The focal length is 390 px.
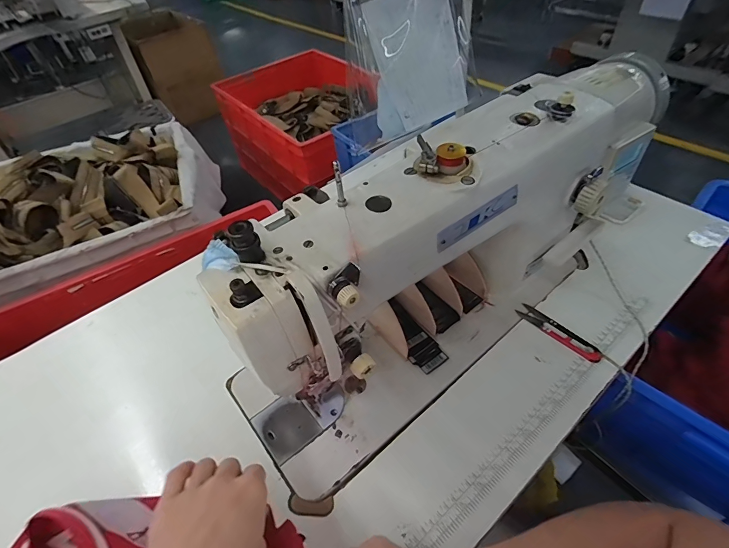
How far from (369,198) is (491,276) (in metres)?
0.240

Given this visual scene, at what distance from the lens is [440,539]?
34.5cm

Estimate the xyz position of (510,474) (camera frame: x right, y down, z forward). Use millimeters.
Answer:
(141, 193, 377)

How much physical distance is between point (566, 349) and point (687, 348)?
0.347 meters

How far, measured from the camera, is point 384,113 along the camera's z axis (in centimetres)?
68.5

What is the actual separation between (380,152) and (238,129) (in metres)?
1.392

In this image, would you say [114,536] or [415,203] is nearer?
[114,536]

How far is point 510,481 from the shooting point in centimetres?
37.3

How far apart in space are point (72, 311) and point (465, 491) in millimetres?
1121

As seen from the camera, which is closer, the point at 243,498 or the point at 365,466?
the point at 243,498

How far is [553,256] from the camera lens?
18.66 inches

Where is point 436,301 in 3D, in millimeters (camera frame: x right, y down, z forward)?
(94, 36, 514)

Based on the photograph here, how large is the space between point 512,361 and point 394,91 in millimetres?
501

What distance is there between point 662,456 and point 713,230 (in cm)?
33.3

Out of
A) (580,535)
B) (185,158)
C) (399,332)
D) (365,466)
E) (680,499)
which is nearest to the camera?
(580,535)

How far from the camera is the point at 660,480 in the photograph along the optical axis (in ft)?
1.873

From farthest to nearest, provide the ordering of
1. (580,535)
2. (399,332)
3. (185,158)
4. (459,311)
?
(185,158) → (459,311) → (399,332) → (580,535)

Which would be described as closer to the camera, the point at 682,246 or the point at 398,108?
the point at 682,246

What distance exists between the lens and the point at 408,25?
2.113 ft

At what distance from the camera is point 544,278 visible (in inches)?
21.70

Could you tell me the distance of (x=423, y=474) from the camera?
38.4 centimetres

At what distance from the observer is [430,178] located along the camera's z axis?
0.333 m

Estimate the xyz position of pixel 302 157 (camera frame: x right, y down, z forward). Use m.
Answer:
(-0.242, -0.454, 1.520)
